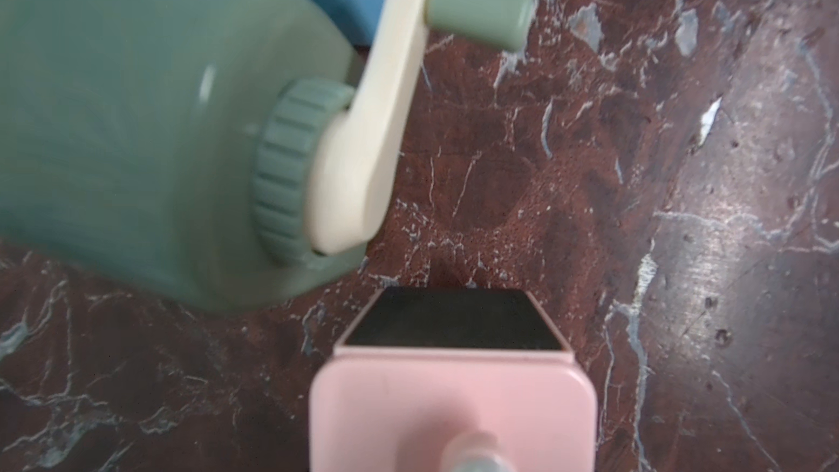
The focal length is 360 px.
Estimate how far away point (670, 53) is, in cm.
11.8
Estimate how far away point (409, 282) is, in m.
0.134
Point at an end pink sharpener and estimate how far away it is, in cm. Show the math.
Pixel: (454, 396)
Edge pixels: (309, 434), (595, 434)
Span in pixels = 595 - 309 = 286 px
Actual span ≈ 5.2 cm
Depth = focal length · actual span / span in pixels = 360 · 5.2 / 286 = 6.5 cm
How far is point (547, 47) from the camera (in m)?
0.122
